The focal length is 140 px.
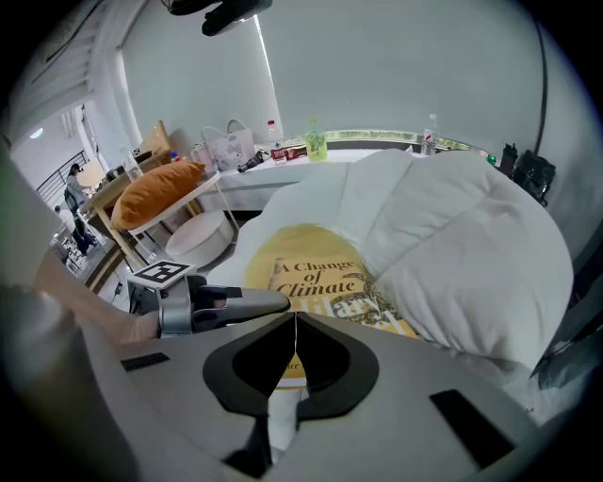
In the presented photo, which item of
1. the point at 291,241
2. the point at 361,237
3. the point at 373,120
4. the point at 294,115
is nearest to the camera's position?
the point at 361,237

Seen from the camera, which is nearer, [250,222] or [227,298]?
[227,298]

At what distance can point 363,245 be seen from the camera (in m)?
0.41

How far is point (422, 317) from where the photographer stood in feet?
0.42

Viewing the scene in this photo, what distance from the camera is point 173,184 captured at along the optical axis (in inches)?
16.16

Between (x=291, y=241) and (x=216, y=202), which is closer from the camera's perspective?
(x=291, y=241)

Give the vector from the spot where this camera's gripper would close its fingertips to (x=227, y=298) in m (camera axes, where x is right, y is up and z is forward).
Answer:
(-0.067, -0.008, 0.024)

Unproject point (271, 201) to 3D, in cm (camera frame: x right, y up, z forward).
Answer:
(-12.3, 16.6, 61.4)

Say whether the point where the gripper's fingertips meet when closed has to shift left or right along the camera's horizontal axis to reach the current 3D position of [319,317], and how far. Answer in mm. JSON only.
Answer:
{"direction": "right", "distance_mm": 22}

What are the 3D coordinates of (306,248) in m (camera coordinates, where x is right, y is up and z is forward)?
(0.022, -0.027, 0.436)

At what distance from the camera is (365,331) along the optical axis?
2.84 inches

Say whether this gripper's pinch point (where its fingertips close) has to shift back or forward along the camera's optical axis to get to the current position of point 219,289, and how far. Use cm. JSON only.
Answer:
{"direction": "forward", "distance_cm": 3.2}

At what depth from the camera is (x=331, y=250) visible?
0.42m

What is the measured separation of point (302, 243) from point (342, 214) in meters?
0.17

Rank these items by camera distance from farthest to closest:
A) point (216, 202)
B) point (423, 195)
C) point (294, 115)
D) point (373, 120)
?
point (216, 202)
point (294, 115)
point (373, 120)
point (423, 195)

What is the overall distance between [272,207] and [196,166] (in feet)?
1.24

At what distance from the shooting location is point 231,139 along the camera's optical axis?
74.3cm

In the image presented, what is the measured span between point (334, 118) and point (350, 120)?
0.08 meters

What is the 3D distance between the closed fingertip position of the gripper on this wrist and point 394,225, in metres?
0.30

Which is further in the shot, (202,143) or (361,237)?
(202,143)

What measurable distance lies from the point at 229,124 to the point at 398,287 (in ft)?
4.17

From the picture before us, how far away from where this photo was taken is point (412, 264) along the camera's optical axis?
7.82 inches

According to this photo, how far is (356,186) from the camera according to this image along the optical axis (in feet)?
1.43

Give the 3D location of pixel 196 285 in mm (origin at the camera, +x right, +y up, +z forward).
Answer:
(-110, -50, 128)

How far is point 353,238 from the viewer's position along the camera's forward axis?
441 millimetres

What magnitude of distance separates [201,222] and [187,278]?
0.89m

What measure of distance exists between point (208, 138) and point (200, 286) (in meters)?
1.04
